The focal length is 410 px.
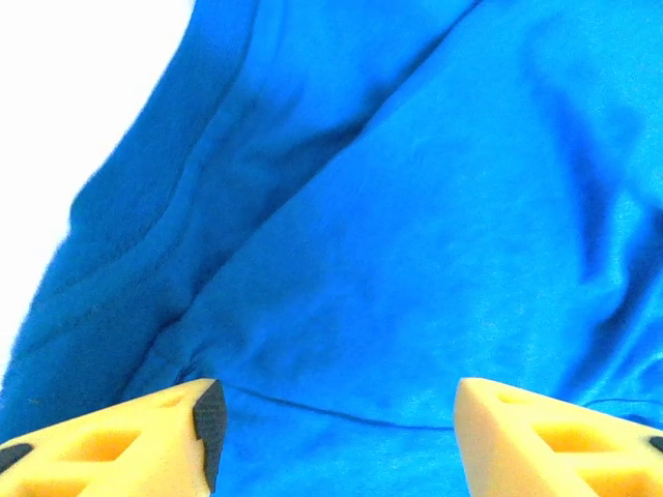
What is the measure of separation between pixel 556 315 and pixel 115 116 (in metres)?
0.18

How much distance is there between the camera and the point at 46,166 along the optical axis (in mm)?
98

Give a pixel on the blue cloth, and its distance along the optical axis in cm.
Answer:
(394,229), 13.8 cm

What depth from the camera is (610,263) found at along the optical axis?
6.94 inches

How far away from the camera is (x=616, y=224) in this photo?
0.577 feet

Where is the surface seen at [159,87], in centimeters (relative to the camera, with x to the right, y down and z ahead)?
(-4.6, -4.3, 10.8)

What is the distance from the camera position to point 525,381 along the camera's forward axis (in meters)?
0.17

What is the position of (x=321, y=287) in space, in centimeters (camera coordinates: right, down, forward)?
(-0.3, 1.2, 12.8)

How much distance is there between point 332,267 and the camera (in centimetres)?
13.0

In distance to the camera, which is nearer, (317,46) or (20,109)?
(20,109)

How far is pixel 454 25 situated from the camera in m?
0.15

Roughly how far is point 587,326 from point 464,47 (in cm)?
13.0

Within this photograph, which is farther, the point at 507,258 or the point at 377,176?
the point at 507,258

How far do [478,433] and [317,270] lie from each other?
6.5 centimetres

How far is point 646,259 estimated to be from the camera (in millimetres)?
186

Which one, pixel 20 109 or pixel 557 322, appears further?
pixel 557 322

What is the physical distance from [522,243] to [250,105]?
116 mm

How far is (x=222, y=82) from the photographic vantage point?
116 mm
